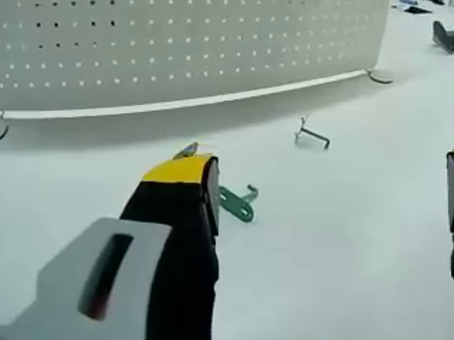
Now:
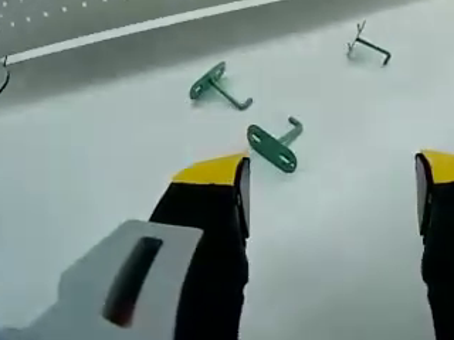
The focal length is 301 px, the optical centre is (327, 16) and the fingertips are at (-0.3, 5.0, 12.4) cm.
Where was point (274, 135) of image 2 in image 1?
[237, 194]
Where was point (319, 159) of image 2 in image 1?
[274, 218]
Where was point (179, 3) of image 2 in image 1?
[157, 94]
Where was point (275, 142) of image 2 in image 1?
[238, 199]
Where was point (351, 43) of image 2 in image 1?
[297, 132]
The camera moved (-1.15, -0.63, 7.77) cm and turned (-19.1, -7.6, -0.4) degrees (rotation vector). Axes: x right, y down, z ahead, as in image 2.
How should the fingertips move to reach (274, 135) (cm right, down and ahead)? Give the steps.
Same point in image 1: (237, 194)
Lens distortion: too large to triangulate
Depth by eye ~ 21.7 cm
Right of the camera ~ -4.1 cm
Down from the camera ~ 9.1 cm
Offset = (right, down, depth) - fingertips = (-4.1, 9.1, 21.7) - (-0.3, 5.0, 12.4) = (-3.8, 4.1, 9.3) cm
Would the fingertips close on that exact spot? no
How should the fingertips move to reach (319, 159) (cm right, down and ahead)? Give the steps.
Same point in image 1: (274, 218)
Lens distortion: too large to triangulate
Depth by eye ~ 20.2 cm
Right of the camera ~ -0.6 cm
Down from the camera ~ 10.4 cm
Offset = (right, down, depth) - fingertips = (-0.6, 10.4, 20.2) - (-0.3, 5.0, 12.4) = (-0.3, 5.4, 7.8) cm
Would the fingertips close on that exact spot? no
